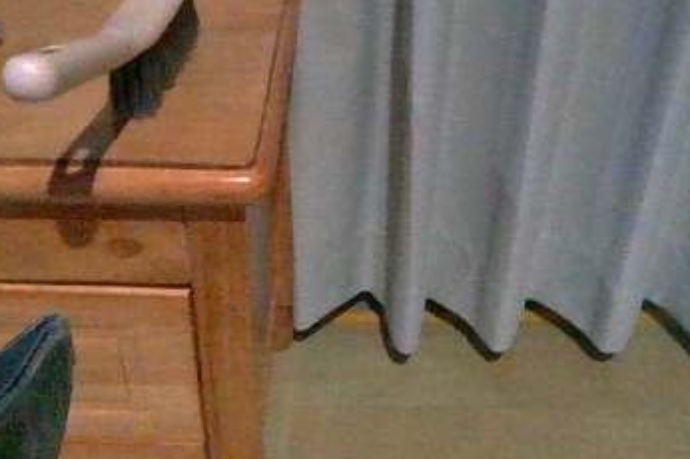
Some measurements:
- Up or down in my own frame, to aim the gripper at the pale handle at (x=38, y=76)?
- Down.
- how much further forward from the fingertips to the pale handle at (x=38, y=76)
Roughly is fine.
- 25 centimetres.
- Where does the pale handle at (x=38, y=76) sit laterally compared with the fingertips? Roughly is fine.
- 13 centimetres to the left.
